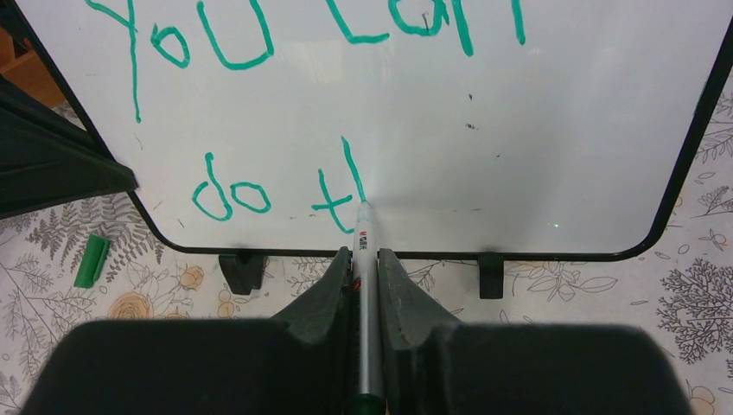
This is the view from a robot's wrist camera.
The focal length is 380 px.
How far is the point at [263, 231] away from the point at [226, 351]? Report lengths in mm. Answer in JSON.
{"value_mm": 209}
Distance to the point at [533, 188] exceeds distance to the point at [226, 351] by how much? Report lengths in mm. Answer in JSON.
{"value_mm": 148}
I wonder if the point at [532, 73] is further away from the camera than the point at [263, 231]. Answer in JSON.
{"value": false}
What is the direct line distance between the point at [30, 303] and the point at [672, 223]? Report lengths in mm. Answer in JSON.
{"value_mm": 463}
